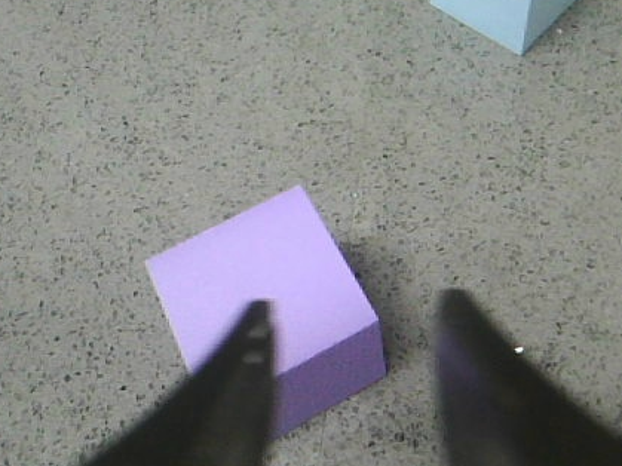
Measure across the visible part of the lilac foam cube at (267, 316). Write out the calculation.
Actual span ≈ 7.9 cm
Endpoints: (218, 226), (320, 410)
Span in the image = √((320 − 218)² + (410 − 226)²) = 210 px
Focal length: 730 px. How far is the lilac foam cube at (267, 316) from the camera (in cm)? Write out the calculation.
Distance = focal length × actual span ÷ span in the image = 730 × 7.9 ÷ 210 = 27.5 cm
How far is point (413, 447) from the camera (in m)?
0.271
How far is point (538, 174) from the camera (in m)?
0.330
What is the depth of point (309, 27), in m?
0.390
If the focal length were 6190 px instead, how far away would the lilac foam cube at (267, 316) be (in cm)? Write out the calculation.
Distance = focal length × actual span ÷ span in the image = 6190 × 7.9 ÷ 210 = 232.9 cm
